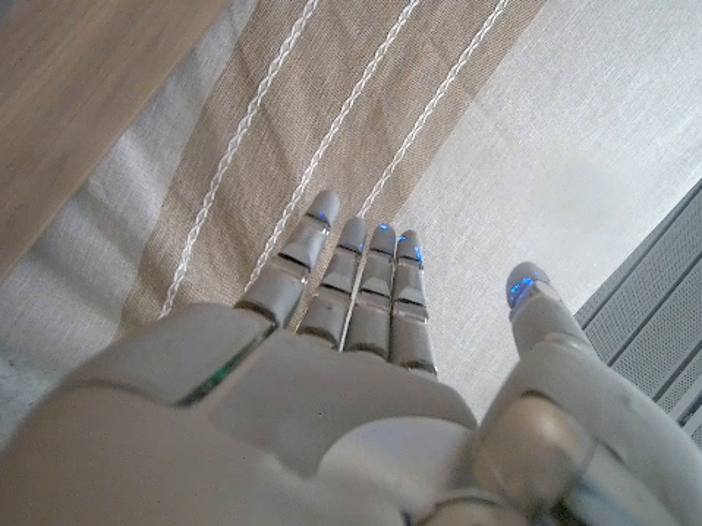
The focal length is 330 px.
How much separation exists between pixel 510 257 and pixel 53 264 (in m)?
0.727

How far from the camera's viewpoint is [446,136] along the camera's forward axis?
53.6 centimetres

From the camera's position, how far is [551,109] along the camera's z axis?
1.776 feet

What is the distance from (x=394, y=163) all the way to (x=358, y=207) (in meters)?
0.090

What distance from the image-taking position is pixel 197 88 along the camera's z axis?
0.483 m

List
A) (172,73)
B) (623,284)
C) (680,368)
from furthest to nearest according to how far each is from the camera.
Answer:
1. (623,284)
2. (680,368)
3. (172,73)

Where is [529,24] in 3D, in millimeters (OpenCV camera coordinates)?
(289, -356, 502)

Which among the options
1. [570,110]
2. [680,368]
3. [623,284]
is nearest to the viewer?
[570,110]

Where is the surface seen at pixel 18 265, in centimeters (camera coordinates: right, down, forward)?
(-44.2, 0.5, 51.6)

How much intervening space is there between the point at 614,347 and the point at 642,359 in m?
0.096

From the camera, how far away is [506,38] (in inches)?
19.88

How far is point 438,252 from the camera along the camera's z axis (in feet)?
1.935

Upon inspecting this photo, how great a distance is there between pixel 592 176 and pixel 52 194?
2.733 feet

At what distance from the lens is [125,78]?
0.391m

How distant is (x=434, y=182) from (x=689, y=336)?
4.092 ft

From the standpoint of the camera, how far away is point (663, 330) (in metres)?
1.086

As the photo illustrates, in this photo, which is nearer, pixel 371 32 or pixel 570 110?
pixel 371 32

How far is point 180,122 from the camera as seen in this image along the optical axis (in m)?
0.492

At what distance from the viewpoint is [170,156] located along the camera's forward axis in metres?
0.503

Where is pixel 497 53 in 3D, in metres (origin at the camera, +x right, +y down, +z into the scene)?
(0.239, -0.313, 0.510)

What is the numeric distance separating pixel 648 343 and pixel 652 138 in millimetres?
920

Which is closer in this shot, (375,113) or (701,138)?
(375,113)

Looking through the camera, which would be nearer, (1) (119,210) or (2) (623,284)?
(1) (119,210)
